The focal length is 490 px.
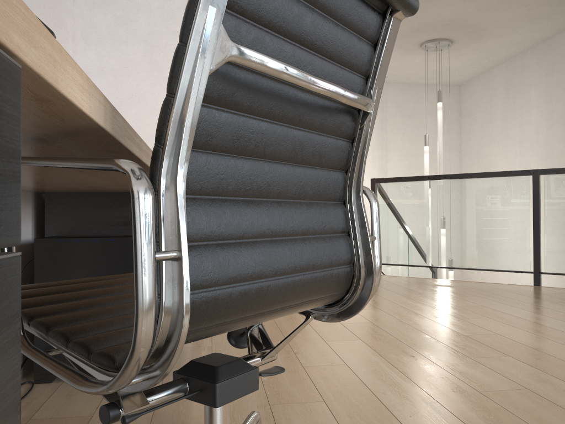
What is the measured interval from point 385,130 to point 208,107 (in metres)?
7.28

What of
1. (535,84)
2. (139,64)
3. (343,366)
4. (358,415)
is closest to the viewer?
(358,415)

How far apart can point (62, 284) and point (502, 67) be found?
7.05 meters

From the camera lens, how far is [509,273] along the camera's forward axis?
6566 mm

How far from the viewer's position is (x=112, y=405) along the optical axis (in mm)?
699

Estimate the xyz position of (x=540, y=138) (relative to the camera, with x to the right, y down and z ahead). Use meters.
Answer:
(3.14, -0.89, 5.93)

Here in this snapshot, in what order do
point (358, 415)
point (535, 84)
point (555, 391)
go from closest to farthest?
1. point (358, 415)
2. point (555, 391)
3. point (535, 84)

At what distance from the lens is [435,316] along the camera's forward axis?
2.95m

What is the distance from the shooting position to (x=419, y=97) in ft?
25.4

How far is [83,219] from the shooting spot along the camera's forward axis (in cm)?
202

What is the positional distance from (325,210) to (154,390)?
407mm

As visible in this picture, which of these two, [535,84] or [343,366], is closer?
[343,366]

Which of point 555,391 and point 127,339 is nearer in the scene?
point 127,339

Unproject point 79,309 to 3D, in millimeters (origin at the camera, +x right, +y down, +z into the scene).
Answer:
(-320, 154, 771)

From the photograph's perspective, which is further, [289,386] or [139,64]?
[139,64]

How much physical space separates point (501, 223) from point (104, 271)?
3.68 m

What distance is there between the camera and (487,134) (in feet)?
23.2

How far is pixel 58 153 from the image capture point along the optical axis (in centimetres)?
82

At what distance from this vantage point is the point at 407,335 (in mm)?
2459

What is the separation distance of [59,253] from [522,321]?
244cm

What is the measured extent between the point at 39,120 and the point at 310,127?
0.41 m

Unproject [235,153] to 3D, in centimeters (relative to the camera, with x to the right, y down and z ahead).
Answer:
(-6, -8, 67)

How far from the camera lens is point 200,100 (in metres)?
0.58
